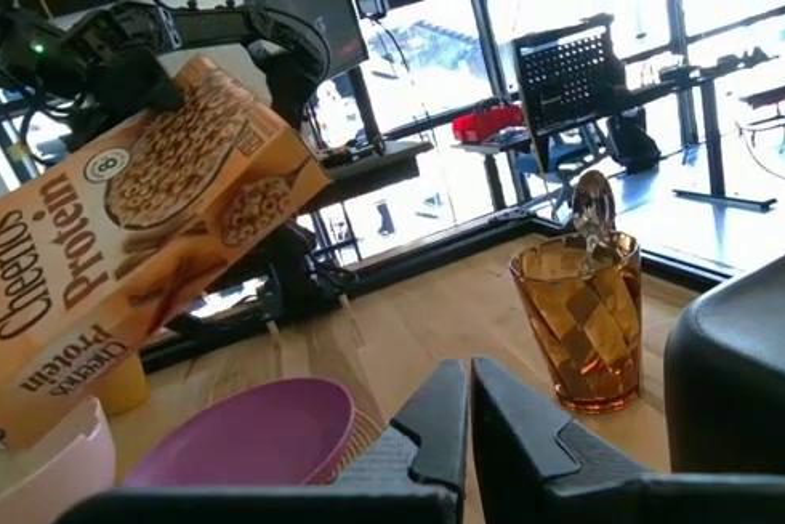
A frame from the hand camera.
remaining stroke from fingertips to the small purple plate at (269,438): 28.4 cm
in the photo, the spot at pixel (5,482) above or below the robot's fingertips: below
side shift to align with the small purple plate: left: 14.2 cm
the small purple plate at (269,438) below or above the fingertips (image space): below
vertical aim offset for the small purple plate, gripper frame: down: 22.7 cm
